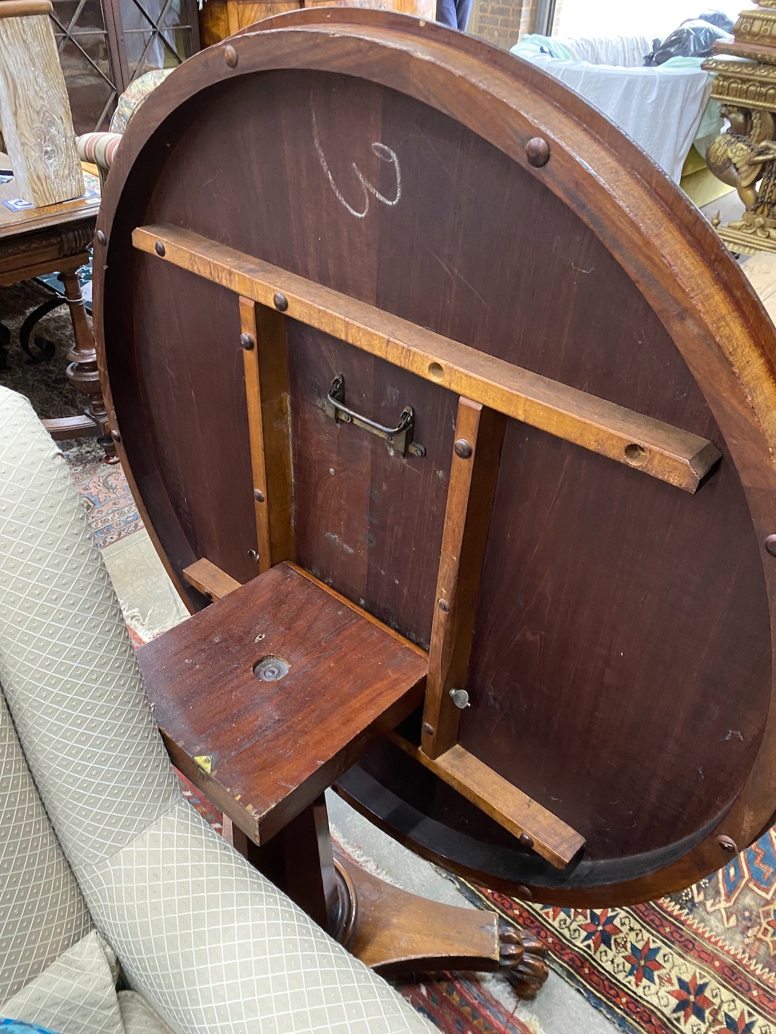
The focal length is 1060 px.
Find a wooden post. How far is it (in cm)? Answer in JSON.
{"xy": [462, 568], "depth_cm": 119.3}
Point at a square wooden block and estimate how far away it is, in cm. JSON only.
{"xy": [276, 694], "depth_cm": 131.3}
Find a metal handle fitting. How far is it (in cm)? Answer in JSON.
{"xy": [371, 426], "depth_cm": 122.3}
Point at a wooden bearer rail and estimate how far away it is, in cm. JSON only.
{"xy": [447, 361], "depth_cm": 106.5}
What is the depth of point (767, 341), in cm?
88.4
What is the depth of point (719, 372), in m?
0.887
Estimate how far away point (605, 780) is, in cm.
124.8
